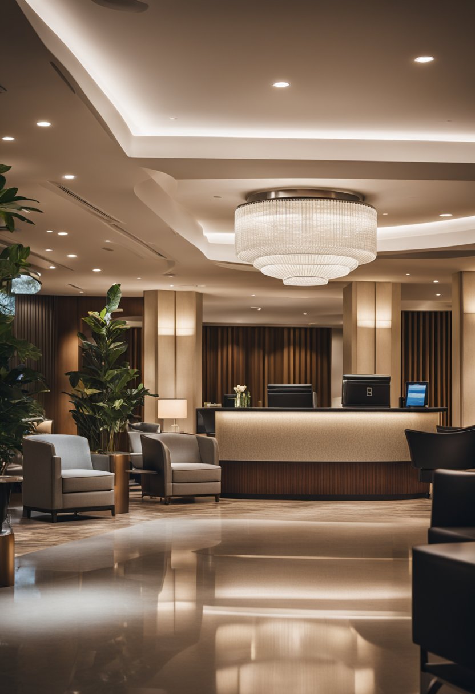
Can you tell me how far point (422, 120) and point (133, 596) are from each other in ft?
14.2

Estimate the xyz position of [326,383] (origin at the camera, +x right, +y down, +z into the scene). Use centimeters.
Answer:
(247, 100, 2202)

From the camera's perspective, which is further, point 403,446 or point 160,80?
point 403,446

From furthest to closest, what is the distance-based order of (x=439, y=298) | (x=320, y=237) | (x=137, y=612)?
(x=439, y=298)
(x=320, y=237)
(x=137, y=612)

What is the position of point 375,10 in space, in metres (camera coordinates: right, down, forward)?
(0.80, -1.95, 4.60)

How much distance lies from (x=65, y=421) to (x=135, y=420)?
1.38m

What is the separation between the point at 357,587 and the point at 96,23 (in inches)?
155

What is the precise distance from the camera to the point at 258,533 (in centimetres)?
745

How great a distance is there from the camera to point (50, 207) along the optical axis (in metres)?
8.38

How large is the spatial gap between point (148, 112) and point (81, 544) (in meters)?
3.67

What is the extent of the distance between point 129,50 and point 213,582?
11.8ft

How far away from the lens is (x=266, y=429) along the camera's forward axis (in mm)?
10195

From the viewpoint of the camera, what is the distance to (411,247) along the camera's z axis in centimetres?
1089

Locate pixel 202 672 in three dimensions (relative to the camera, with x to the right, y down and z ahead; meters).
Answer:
(-0.15, 1.42, 3.47)

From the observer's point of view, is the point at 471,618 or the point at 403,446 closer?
the point at 471,618

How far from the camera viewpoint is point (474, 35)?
16.0 ft

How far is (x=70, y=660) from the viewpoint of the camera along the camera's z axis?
364cm

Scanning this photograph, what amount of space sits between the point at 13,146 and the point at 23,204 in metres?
1.96

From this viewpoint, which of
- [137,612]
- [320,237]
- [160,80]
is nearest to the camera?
[137,612]

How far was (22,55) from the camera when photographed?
4.55m

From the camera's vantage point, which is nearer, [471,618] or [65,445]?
[471,618]

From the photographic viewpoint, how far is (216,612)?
4.49 m

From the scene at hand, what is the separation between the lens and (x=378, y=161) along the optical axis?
6801 millimetres
